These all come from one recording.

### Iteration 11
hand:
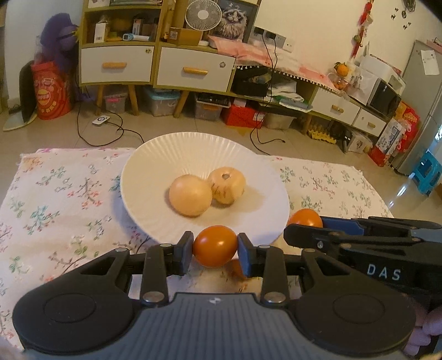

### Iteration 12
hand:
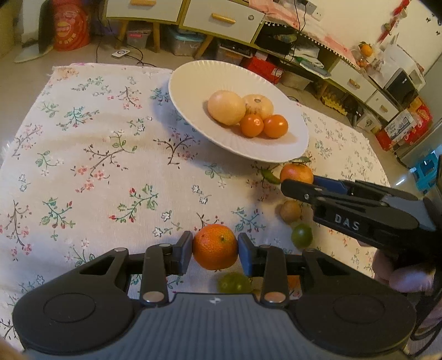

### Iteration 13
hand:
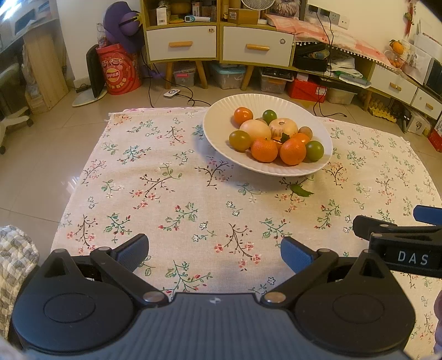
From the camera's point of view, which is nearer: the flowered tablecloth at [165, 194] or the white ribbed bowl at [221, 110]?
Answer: flowered tablecloth
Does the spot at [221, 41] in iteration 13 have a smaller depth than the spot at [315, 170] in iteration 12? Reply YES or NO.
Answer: NO
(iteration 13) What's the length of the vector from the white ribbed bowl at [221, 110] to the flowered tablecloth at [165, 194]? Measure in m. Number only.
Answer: 0.170
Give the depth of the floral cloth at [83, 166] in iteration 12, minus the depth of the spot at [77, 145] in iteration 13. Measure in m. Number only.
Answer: -0.672
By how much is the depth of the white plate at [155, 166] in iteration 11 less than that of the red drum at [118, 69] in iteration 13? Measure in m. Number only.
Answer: 0.712
